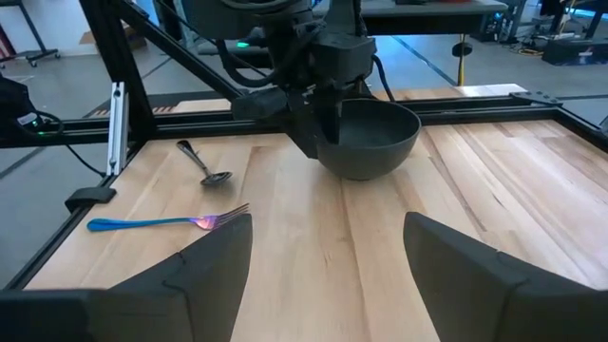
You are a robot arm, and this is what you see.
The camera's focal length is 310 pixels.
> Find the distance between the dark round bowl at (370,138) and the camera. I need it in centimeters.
Roughly 45.4 centimeters.
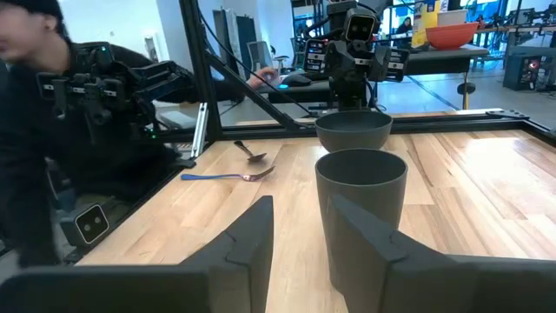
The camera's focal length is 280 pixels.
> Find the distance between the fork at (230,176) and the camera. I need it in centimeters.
Roughly 55.7 centimeters.
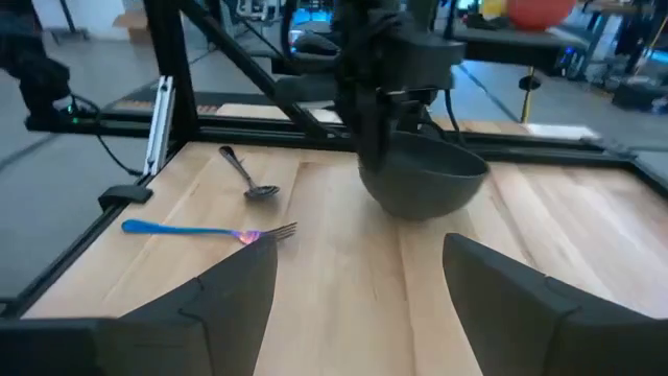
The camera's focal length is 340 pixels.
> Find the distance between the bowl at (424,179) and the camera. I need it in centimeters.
Roughly 33.3 centimeters.
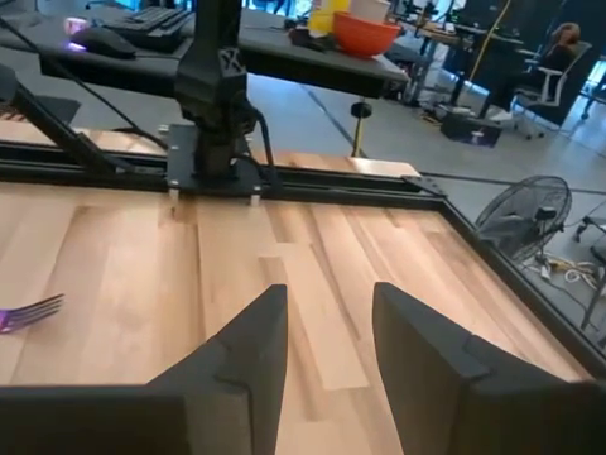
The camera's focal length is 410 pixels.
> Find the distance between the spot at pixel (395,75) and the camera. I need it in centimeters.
Roughly 83.6 centimeters.
